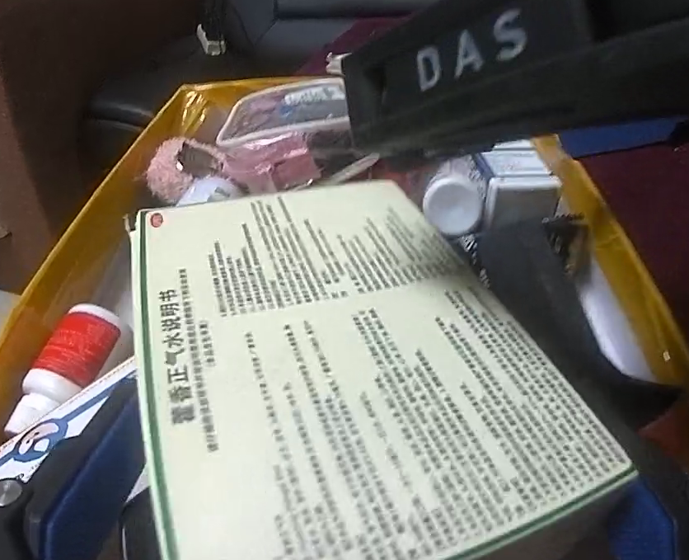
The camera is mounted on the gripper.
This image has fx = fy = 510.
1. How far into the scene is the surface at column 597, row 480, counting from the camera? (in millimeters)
74 millimeters.
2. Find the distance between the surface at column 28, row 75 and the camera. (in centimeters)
Depth: 91.6 centimeters.
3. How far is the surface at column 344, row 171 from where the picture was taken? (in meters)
Estimated at 0.222 meters.
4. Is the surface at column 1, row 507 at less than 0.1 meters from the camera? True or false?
True.
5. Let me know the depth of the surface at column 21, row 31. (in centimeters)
Its depth is about 84.8 centimeters.
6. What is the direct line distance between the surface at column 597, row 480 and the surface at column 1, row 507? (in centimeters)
~10.1 centimeters
